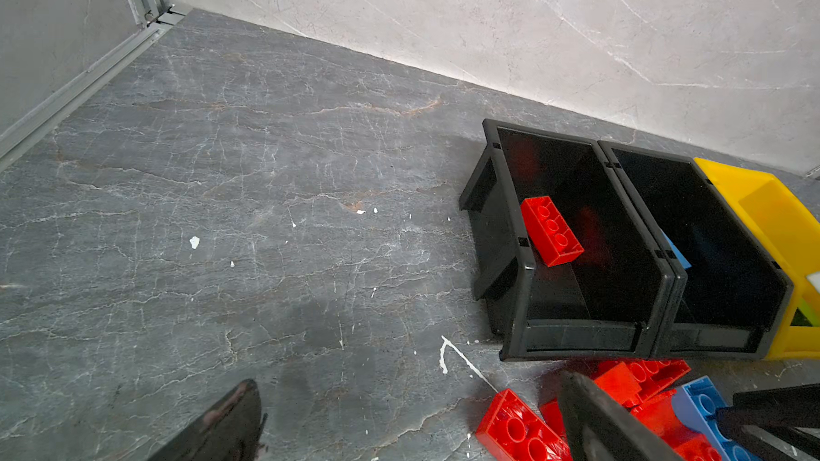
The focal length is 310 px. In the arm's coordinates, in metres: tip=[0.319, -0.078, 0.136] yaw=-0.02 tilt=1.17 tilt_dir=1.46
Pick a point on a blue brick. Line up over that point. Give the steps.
Blue brick: at (697, 399)
Going straight down, the gripper lands at: (368, 453)
Gap right in the picture: about 0.241 m
Gap up in the picture: about 0.032 m
Picture right, in the arm's axes = (cos(yaw), sin(yaw)) = (cos(-0.02), sin(-0.02)) = (1.000, -0.020)
Picture up, in the arm's axes = (-sin(yaw), cos(yaw)) = (0.020, 1.000)
Move = gap right * picture right + gap up * picture up = 0.241 * (1.000, -0.020) + 0.032 * (0.020, 1.000) = (0.242, 0.027) m
New position = tip + move = (0.319, -0.078) + (0.242, 0.027) = (0.561, -0.051) m
Length of the move = sqrt(0.242^2 + 0.027^2) = 0.244 m
Lined up before moving (within 0.02 m)? 0.244 >= 0.02, so no
